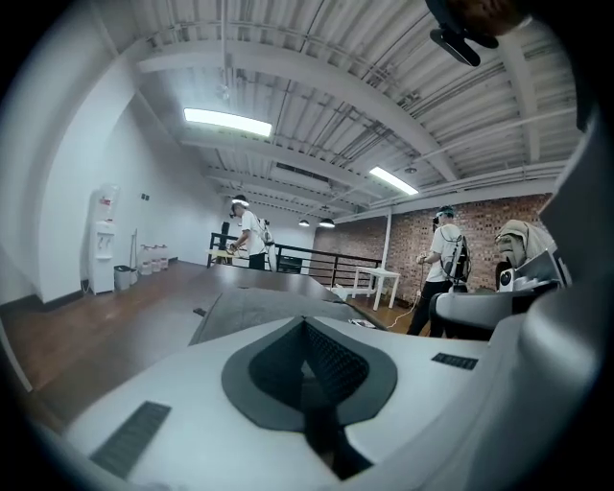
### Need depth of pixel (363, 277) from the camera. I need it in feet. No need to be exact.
15 ft

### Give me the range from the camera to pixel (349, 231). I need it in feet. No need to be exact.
20 ft

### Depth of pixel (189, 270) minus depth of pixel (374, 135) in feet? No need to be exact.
3 ft

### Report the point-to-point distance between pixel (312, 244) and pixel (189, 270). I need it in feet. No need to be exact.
16 ft

